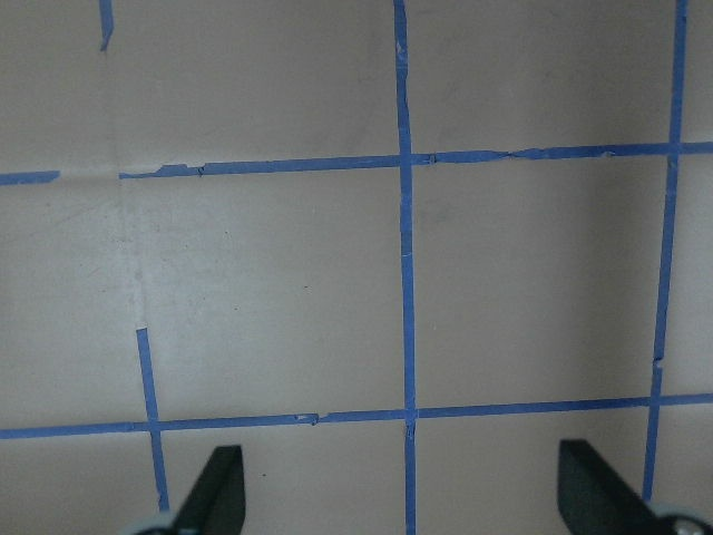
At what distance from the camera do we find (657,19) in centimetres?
43.6

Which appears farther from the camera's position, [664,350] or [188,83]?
[664,350]

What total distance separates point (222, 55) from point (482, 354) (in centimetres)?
35.4

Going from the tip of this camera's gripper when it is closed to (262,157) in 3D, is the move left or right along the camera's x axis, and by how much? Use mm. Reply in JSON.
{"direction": "left", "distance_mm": 96}

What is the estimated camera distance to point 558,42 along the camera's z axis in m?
0.439

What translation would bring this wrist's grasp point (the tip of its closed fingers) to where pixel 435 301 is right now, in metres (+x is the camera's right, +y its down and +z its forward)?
(0.059, -0.026, 0.320)

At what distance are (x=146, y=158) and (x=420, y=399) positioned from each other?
33.3 centimetres

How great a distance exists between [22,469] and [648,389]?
616 millimetres

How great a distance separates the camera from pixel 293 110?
1.462 ft

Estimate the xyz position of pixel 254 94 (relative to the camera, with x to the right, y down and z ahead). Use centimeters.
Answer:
(-8.9, -14.8, 44.2)

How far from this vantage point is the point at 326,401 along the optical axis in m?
0.497

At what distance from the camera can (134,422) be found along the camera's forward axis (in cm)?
49.7

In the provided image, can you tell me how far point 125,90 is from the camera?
440mm

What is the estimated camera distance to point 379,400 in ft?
1.632

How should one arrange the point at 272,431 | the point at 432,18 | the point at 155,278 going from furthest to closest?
the point at 272,431, the point at 155,278, the point at 432,18

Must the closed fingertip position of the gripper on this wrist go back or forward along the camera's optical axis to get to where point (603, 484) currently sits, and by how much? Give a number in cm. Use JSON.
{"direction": "back", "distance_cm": 4.2}

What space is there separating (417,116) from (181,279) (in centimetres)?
25.6

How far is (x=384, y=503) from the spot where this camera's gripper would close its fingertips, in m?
0.401

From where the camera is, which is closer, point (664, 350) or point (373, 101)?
point (373, 101)

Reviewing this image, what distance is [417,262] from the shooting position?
0.472 m

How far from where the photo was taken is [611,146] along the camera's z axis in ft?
1.496

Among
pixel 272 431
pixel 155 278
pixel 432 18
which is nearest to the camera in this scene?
pixel 432 18

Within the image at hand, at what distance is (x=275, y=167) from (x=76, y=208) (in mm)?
181

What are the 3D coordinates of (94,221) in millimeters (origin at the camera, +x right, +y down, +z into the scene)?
(-235, -41, 460)

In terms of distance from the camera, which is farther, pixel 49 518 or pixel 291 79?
pixel 49 518

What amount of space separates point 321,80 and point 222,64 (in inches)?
3.32

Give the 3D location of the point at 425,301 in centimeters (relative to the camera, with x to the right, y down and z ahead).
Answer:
(6.1, 3.1, 48.0)
